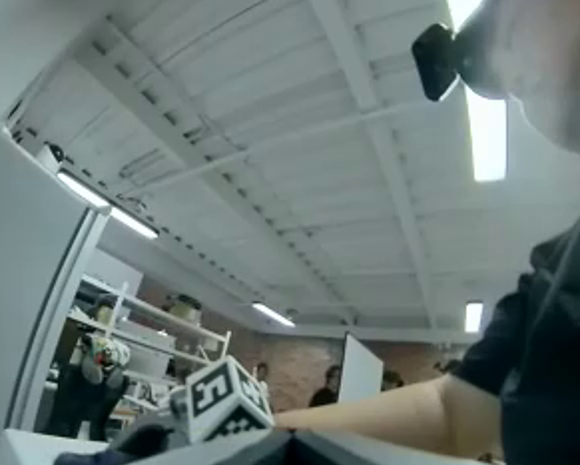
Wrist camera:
Could you check which is nearer to the camera, pixel column 327, row 100 or pixel column 299, row 268?
A. pixel column 327, row 100
B. pixel column 299, row 268
-> A
Range to pixel column 447, row 184?
A. 7.2 m
B. 2.2 m
C. 4.0 m
-> B
closer to camera: pixel column 425, row 340 or pixel column 433, row 242?
A. pixel column 425, row 340
B. pixel column 433, row 242
-> B
Find the depth of pixel column 495, row 182.
A. 1.4 m
B. 2.1 m
C. 0.9 m
D. 0.6 m
-> B
At what distance from the camera does pixel column 291, row 392 appear?
A. 8.3 m
B. 3.9 m
C. 17.4 m
D. 1.9 m
-> B
Distance from pixel column 495, row 182 to pixel column 327, row 100?
A. 0.6 m
B. 1.4 m
C. 3.0 m
-> B
